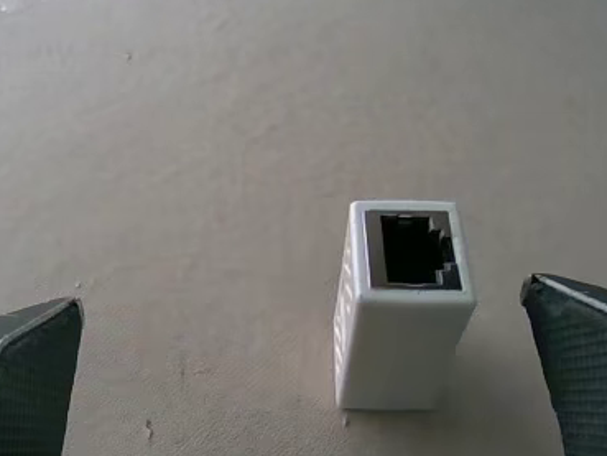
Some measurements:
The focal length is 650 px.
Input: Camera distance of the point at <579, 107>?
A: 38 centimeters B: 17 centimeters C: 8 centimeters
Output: B
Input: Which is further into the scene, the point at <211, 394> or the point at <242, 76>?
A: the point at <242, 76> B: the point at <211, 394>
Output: A
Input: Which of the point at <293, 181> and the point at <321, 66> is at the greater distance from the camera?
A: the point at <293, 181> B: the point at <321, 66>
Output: B
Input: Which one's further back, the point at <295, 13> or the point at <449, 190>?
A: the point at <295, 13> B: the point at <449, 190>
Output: A
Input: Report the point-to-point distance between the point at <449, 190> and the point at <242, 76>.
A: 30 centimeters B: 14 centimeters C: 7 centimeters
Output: C
